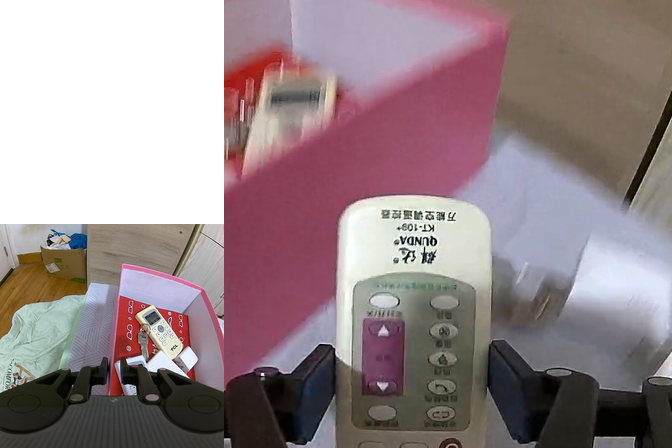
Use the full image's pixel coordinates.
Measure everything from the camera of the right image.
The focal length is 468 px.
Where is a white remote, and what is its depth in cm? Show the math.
Pixel: (413, 328)
Edges: (335, 338), (491, 340)
Apparent size = sqrt((491 - 335)^2 + (340 - 338)^2) = 156 px
Actual size: about 4.1 cm
Depth = focal length * actual size / apparent size = 468 * 4.1 / 156 = 12.3 cm
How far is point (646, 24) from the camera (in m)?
0.47
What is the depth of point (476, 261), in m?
0.12
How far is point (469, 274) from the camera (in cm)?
12.2
